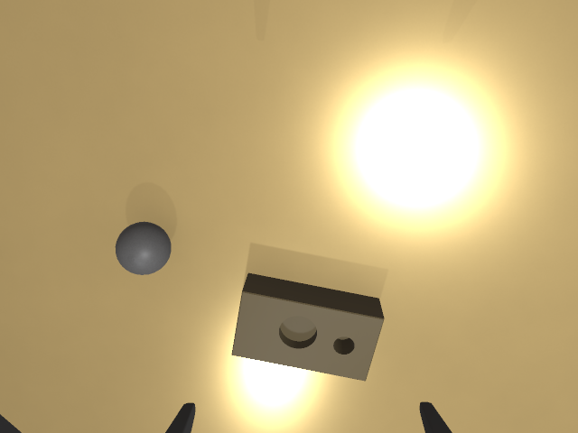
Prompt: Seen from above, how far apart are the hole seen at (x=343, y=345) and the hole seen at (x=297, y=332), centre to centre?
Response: About 2.6 cm.

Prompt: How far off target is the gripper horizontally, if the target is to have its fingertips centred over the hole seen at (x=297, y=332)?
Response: About 3.4 cm.

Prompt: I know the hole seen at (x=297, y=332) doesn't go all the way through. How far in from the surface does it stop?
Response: About 0.7 cm.

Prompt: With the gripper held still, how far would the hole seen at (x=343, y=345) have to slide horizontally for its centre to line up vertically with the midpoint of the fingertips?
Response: About 4.5 cm.

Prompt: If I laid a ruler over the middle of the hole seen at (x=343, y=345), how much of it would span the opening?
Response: About 1.1 cm.

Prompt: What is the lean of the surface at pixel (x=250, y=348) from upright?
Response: About 90°.

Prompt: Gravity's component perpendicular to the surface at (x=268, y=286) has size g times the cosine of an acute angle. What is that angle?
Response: About 90°.

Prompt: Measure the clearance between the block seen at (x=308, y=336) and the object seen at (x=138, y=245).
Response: About 4.3 cm.

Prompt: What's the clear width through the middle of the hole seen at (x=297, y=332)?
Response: About 2.1 cm.

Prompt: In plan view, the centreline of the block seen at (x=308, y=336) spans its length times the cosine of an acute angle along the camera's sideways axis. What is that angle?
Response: About 10°.

